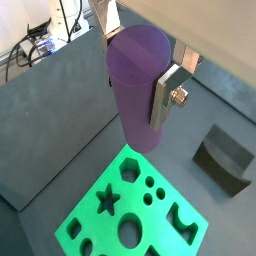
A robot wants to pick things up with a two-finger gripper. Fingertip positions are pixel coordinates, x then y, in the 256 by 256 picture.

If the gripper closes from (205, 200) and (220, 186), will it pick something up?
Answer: No

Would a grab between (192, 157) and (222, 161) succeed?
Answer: Yes

